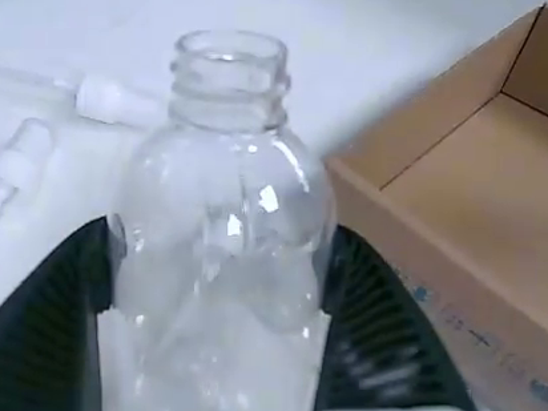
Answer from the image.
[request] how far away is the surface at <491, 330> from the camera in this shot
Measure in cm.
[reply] 19.6 cm.
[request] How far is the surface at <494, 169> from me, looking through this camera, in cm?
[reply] 30.3 cm.
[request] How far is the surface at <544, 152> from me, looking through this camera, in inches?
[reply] 12.2 in.
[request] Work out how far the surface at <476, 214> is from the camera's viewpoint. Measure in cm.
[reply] 28.5 cm.
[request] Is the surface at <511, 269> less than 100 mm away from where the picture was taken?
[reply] No.
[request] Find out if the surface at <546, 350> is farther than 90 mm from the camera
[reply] Yes.
